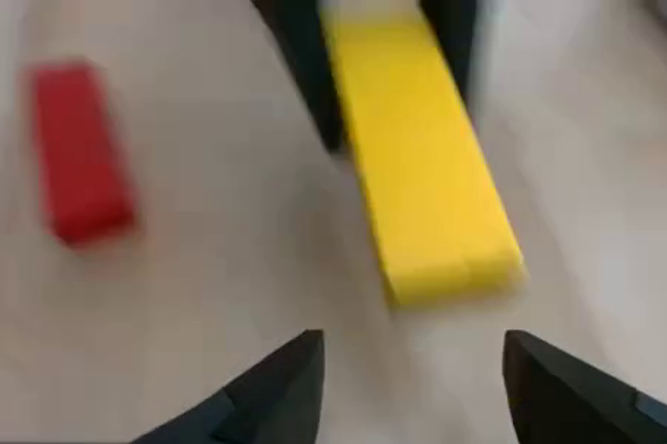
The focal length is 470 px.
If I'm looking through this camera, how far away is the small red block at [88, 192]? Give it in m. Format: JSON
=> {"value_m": 0.15}
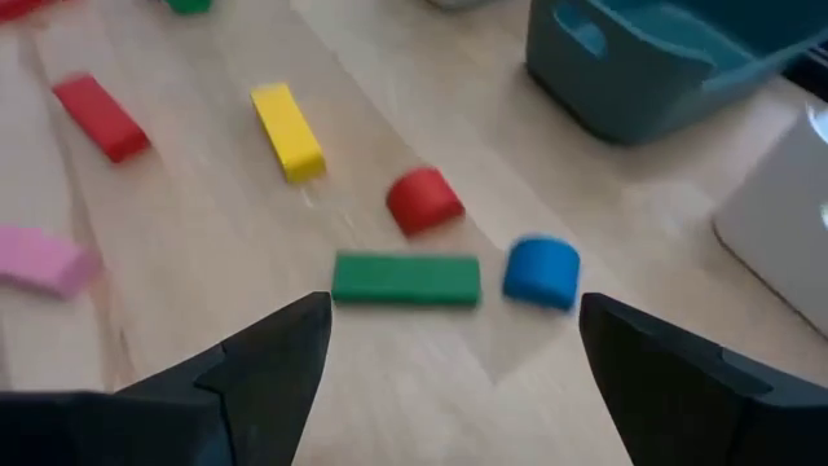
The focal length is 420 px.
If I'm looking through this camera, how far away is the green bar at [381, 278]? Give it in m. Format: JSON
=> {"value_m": 0.21}
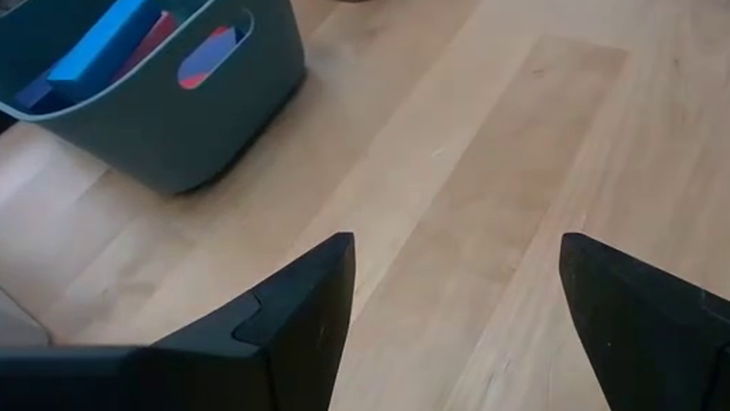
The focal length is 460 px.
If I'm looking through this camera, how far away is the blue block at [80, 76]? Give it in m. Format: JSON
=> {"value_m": 0.24}
